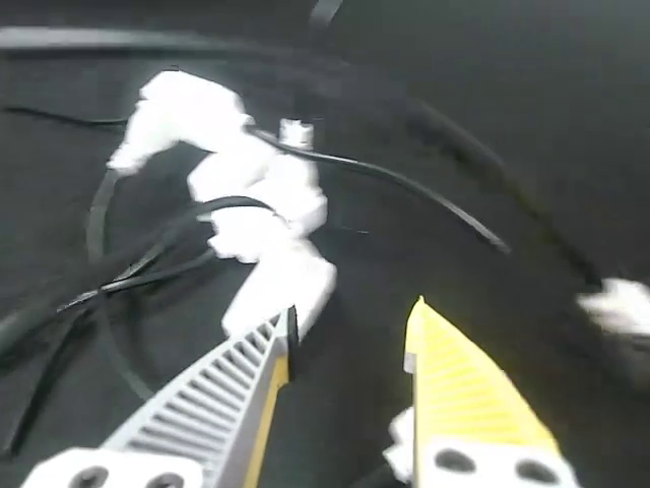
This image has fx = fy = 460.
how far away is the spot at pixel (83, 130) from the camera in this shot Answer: 27.8 centimetres
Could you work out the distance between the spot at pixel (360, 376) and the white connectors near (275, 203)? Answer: 9.2 centimetres
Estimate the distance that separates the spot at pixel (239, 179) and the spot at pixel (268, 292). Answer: 6.4 centimetres
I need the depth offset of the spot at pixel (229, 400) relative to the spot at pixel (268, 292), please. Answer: -11.5 centimetres
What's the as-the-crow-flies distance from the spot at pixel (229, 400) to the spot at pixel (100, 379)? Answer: 13.7 centimetres
